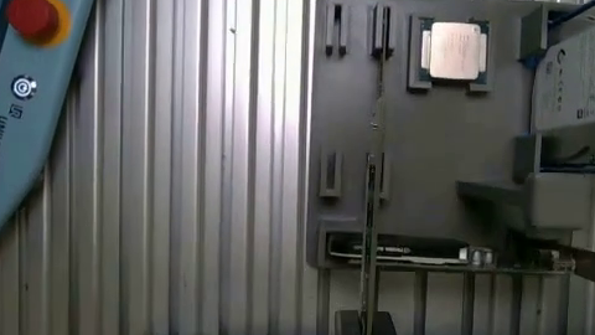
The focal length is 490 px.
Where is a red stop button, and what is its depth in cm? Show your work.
Pixel: (32, 15)
Edges: (18, 31), (48, 1)
Size in the image = √((48 - 18)² + (31 - 1)²) = 42 px
Physical size ≈ 2.9 cm
Distance = focal length · physical size / size in the image = 490 · 2.9 / 42 = 33.8 cm
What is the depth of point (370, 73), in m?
0.38
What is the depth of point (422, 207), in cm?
38.2
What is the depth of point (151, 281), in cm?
38.9
